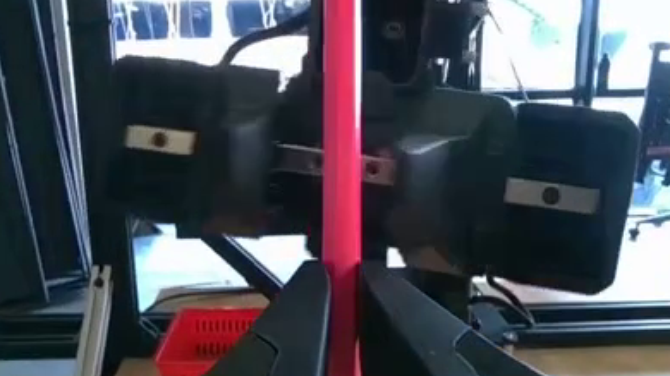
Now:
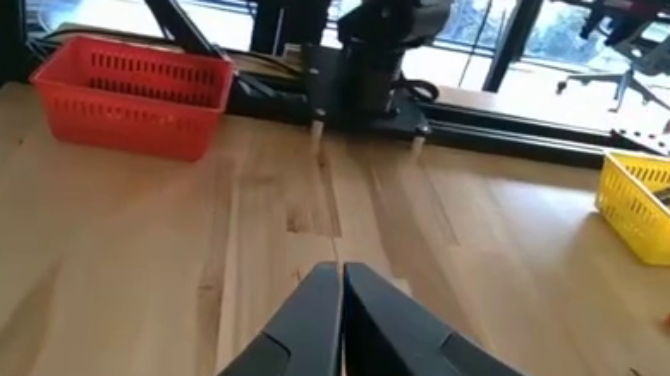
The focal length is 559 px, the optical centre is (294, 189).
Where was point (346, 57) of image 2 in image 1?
[419, 281]
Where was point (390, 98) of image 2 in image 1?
[470, 312]
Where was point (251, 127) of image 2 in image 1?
hidden
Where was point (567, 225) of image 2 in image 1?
out of view
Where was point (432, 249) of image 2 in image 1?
out of view
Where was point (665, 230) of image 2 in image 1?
out of view
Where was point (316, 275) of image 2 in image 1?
on the gripper
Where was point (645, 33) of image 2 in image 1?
out of view
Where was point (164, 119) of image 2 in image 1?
out of view
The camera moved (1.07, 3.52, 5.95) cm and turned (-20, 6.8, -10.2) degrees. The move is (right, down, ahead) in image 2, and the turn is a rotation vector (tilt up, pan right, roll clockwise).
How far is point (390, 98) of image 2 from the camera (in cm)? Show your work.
Match in image 1: (470, 312)
Lens distortion: small
Without the rotation = (470, 312) rotated by (20, -6.8, 10.2) degrees = (390, 137)
Disparity in y = 137 − 98 = 39 px
Pixels from centre = 137 − 189 = -52 px
Depth = (focal length × move down − pixels from centre × move ahead) ÷ disparity = (559 × 3.52 − (-52) × 5.95) ÷ 39 = (1967.68 − (-309.4)) ÷ 39 = 2277.08 ÷ 39 = 58.4 cm
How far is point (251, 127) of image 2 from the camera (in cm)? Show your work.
Match in image 1: hidden, so can't triangulate
Estimated depth ≈ 54.5 cm
